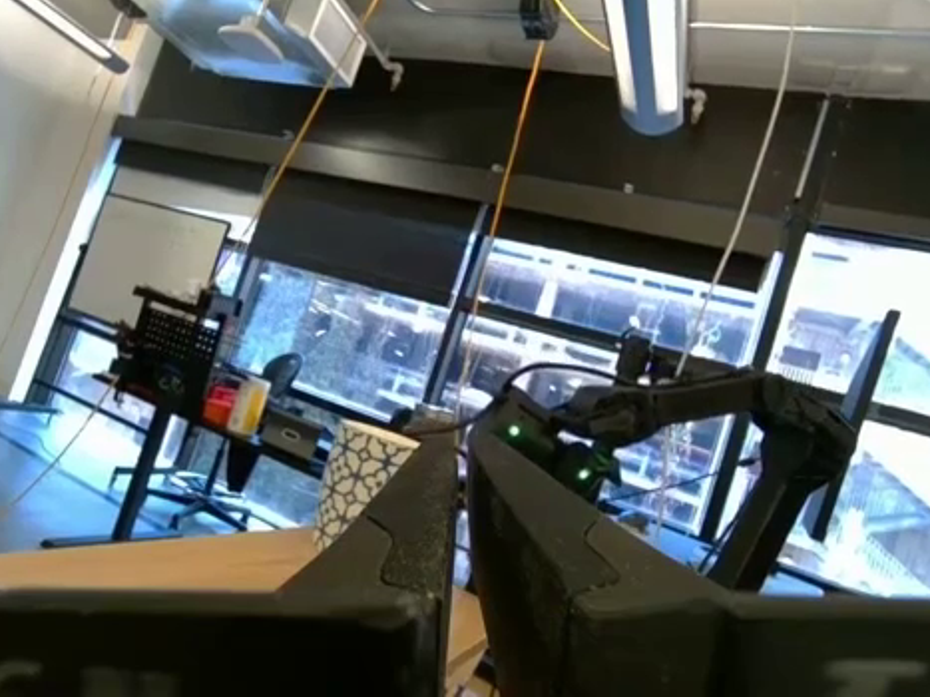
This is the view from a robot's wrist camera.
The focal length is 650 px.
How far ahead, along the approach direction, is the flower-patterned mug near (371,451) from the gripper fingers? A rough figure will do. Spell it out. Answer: Thirty centimetres.
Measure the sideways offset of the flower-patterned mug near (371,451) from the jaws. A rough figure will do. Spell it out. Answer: Left three centimetres.
